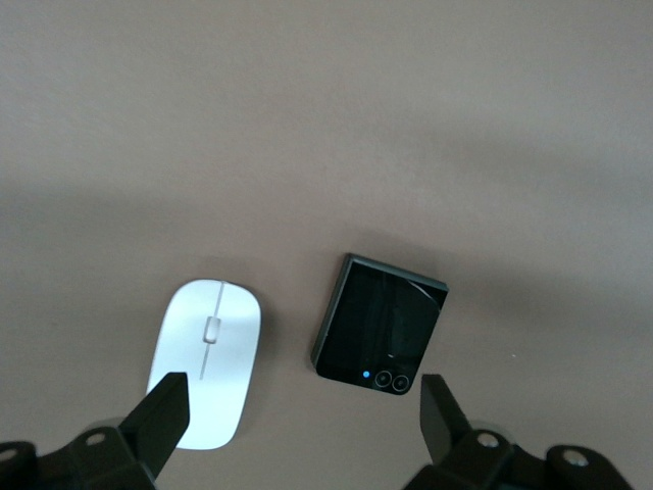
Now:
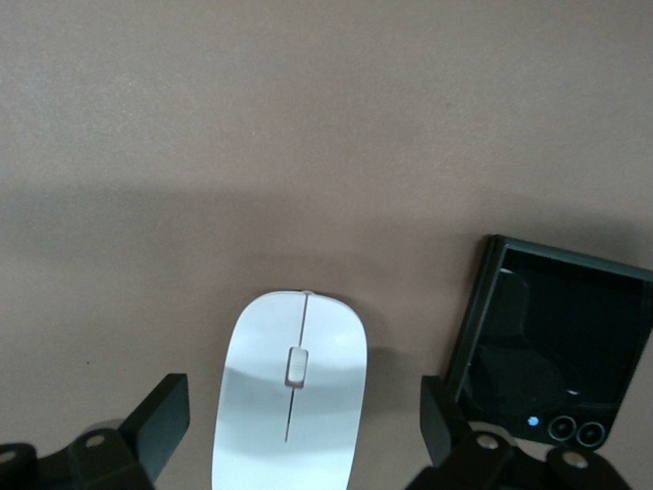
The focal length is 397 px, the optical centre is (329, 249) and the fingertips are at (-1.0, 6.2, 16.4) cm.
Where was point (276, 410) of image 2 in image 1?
[195, 358]
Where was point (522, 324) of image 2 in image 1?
[362, 311]
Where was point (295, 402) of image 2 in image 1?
[209, 353]
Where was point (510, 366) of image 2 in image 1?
[353, 338]
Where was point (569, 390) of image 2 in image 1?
[389, 354]
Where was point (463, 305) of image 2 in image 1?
[328, 297]
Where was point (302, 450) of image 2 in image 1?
[212, 385]
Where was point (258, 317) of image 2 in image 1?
[188, 297]
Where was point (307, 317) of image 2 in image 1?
[222, 298]
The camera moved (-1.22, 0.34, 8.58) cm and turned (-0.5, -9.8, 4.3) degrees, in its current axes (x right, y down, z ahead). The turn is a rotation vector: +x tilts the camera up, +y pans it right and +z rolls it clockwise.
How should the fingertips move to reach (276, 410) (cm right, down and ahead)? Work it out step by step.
Match in image 1: (195, 358)
Lens distortion: small
Without the rotation = (195, 358) rotated by (0.5, 9.8, -4.3) degrees = (275, 357)
Shift in y = 357 - 410 = -53 px
Pixels from centre = 357 - 249 = 108 px
Depth = (focal length * move down - pixels from centre * move ahead) / shift = (397 * 0.34 - 108 * 8.58) / (-53) = (134.98 - 926.64) / (-53) = -791.66 / (-53) = 14.9 cm
Right of the camera = (x - centre x) * depth / focal length = (276 - 329) * 14.9 / 397 = -2.0 cm
Down from the camera = (y - centre y) * depth / focal length = (410 - 249) * 14.9 / 397 = 6.0 cm
Offset = (right, down, depth) - fingertips = (-2.0, 6.0, 14.9) - (-1.0, 6.2, 16.4) = (-1.0, -0.2, -1.5) cm
If I closed now, would that point be between the fingertips? yes
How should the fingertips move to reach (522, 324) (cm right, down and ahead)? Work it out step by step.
Match in image 1: (362, 311)
Lens distortion: small
Without the rotation = (362, 311) rotated by (0.5, 9.8, -4.3) degrees = (437, 304)
Shift in x = 437 - 522 = -85 px
Pixels from centre = 437 - 329 = 108 px
Depth = (focal length * move right - pixels from centre * move ahead) / shift = (397 * (-1.22) - 108 * 8.58) / (-85) = (-484.34 - 926.64) / (-85) = -1410.98 / (-85) = 16.6 cm
Right of the camera = (x - centre x) * depth / focal length = (522 - 329) * 16.6 / 397 = 8.1 cm
Down from the camera = (y - centre y) * depth / focal length = (324 - 249) * 16.6 / 397 = 3.1 cm
Offset = (right, down, depth) - fingertips = (8.1, 3.1, 16.6) - (-1.0, 6.2, 16.4) = (9.1, -3.1, 0.2) cm
If I closed now, would that point be between the fingertips? no
